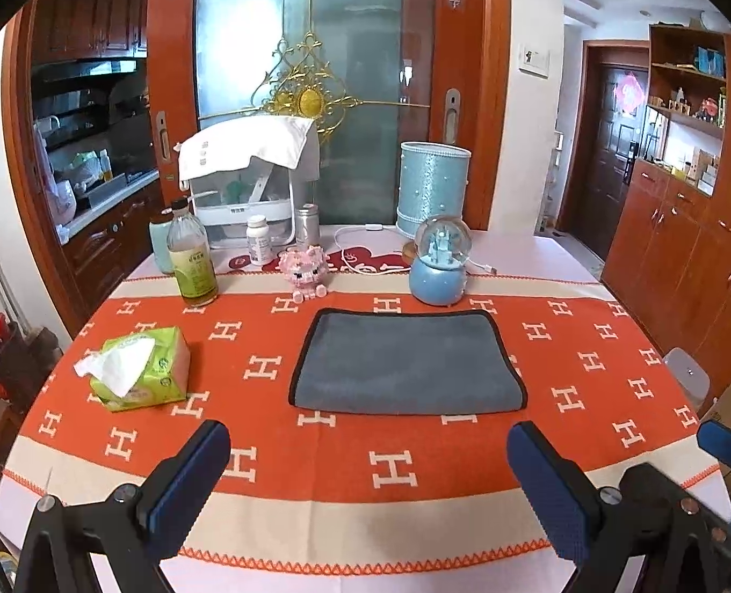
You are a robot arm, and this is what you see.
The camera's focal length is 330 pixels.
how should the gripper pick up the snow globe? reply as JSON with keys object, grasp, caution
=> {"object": "snow globe", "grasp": "close gently around the blue base and keep it upright", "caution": "avoid squeezing or knocking the clear dome, and watch the white cable nearby"}
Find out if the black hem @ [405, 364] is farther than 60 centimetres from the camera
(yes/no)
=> No
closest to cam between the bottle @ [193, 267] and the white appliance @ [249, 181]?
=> bottle
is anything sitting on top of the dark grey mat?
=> No, the mat is empty.
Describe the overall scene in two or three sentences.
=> A table with a patterned cloth stands in a home, with a dark grey mat lying flat in the middle and two dark gripper jaws reaching in from the bottom. Bottles, a tissue pack, a pink figurine, a snow globe and a light blue cylindrical container sit around the left and back of the table. Behind it are a sliding glass door with gold decoration, a kitchen on the left, and a wooden cabinet and dark door on the right.
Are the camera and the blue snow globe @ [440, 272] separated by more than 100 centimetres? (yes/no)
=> No
